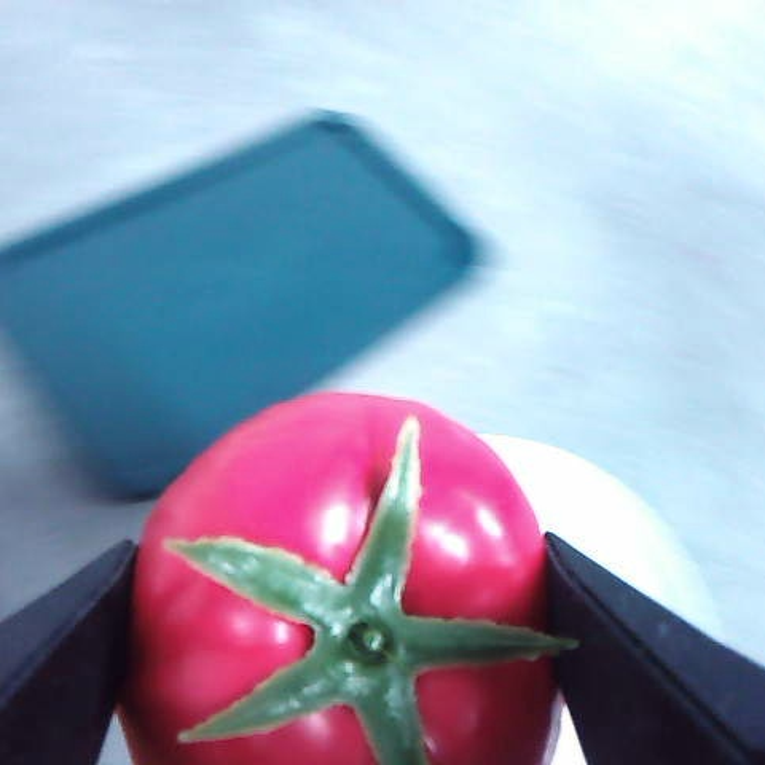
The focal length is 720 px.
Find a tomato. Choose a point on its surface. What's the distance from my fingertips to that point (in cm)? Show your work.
Where the fingertips would meet: at (347, 557), depth ~ 12.3 cm
Tomato: at (286, 521), depth ~ 10.7 cm
Ahead = object depth - fingertip depth = 10.7 - 12.3 = -1.6 cm
Right of the fingertips ~ -0.9 cm
Down from the fingertips ~ -0.9 cm
Straight-line distance = sqrt(ahead**2 + right**2 + down**2) = sqrt((-1.6)**2 + (-0.9)**2 + (-0.9)**2) = 2.0 cm
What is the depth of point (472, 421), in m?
0.392
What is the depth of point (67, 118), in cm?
44.3
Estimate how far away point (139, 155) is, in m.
0.440
